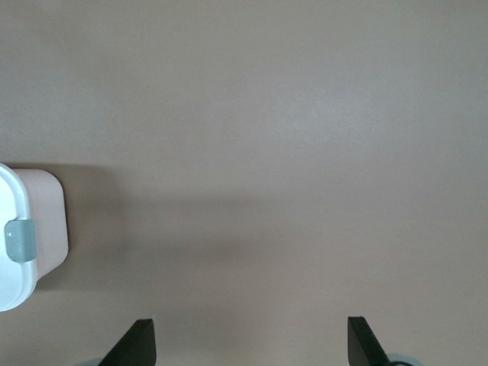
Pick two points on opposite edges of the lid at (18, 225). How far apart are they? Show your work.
True size ≈ 20.5 cm
Edge pixels: (18, 176), (18, 305)
Size in the image = 305 − 176 = 129 px
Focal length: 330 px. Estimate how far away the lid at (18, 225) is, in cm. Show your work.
Distance from the camera = focal length × true size ÷ size in the image = 330 × 20.5 ÷ 129 = 52.4 cm
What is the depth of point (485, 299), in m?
0.67
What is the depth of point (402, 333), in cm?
68.0
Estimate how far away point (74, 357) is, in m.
0.69
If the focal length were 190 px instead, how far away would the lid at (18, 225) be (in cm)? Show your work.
Distance from the camera = focal length × true size ÷ size in the image = 190 × 20.5 ÷ 129 = 30.2 cm
